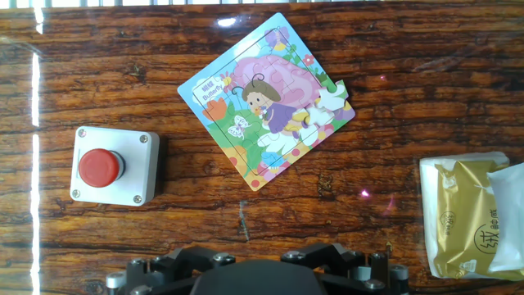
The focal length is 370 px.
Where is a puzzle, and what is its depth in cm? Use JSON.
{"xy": [264, 98], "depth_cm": 41.2}
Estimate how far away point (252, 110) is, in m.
0.412
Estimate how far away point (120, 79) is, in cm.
41.5
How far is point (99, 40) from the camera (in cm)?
41.5
